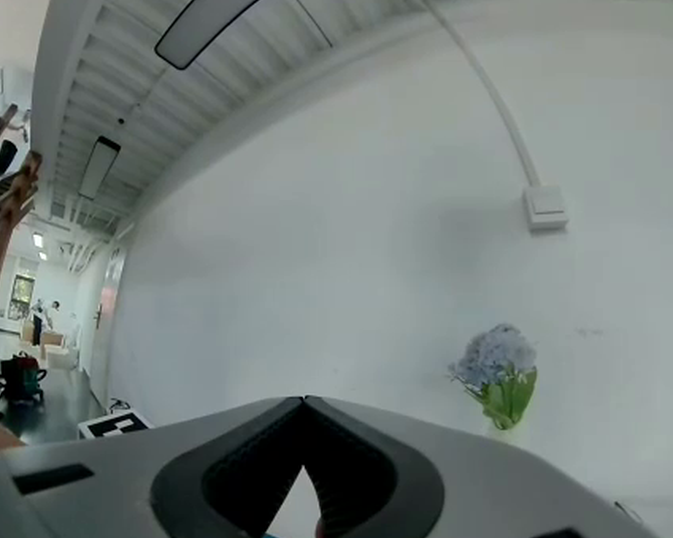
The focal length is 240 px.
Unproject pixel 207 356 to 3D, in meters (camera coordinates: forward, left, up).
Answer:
(0.855, 0.523, -0.358)

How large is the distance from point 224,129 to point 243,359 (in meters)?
1.507

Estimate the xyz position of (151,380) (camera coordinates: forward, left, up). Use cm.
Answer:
(105.8, 105.3, -64.4)

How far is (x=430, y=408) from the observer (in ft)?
1.507

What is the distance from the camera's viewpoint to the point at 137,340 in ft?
4.174

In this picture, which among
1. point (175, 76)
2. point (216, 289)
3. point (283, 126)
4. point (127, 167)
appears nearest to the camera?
point (216, 289)

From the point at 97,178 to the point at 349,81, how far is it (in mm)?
2340

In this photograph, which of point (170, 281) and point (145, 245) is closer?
point (170, 281)

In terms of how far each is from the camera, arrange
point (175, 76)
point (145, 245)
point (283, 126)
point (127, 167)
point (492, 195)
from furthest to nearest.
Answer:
point (127, 167), point (145, 245), point (175, 76), point (283, 126), point (492, 195)

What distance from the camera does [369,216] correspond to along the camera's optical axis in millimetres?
667

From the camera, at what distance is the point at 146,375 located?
1.094m

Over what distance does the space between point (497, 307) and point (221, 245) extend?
1.025 m

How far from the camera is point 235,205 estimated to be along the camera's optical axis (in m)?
1.028

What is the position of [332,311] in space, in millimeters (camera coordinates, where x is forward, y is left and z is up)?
(642, 10, -116)

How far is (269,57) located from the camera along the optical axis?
1126 millimetres

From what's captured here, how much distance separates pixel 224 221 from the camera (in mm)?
1040

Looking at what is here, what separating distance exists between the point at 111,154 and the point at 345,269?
2075mm

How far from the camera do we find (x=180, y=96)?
1.272 m

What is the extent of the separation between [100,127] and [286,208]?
7.059 ft

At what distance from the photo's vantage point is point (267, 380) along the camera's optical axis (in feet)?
2.233

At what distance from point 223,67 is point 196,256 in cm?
119.9

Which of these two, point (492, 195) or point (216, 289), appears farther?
point (216, 289)

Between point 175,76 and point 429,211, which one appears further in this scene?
point 175,76
